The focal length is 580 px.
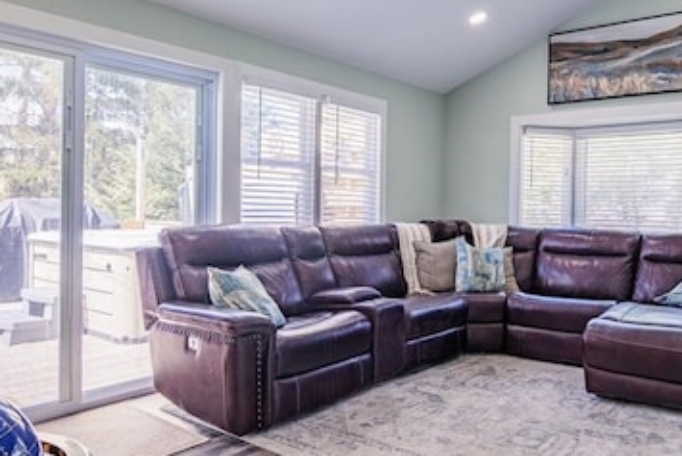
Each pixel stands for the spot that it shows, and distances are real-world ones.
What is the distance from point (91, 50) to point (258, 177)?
146 centimetres

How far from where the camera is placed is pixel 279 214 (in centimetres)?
478

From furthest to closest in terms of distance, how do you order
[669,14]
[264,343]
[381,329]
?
[669,14]
[381,329]
[264,343]

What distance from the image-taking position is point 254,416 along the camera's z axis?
122 inches

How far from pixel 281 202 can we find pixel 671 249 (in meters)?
3.17

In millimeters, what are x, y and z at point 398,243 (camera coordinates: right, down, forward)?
(529, 133, 5170)

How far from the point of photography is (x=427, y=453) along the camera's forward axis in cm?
281

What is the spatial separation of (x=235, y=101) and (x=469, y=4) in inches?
82.6

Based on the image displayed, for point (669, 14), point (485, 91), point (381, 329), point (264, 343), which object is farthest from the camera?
point (485, 91)

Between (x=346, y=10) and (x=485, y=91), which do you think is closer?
(x=346, y=10)

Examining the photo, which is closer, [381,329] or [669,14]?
[381,329]

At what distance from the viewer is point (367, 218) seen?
5.65 m

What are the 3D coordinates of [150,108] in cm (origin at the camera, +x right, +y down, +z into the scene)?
(-125, -79, 396)

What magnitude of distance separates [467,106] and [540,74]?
2.87ft

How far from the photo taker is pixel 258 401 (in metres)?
3.10

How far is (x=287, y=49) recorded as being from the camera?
473 cm

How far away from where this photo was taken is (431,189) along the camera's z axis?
6.31 meters

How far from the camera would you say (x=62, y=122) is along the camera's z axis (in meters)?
3.49

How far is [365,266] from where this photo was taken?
186 inches

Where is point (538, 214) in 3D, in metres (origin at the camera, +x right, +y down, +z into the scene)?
(2.02, -0.14, 5.75)

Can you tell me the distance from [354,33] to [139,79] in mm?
1782

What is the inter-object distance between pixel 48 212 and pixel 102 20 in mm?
1191

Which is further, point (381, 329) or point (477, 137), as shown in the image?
point (477, 137)
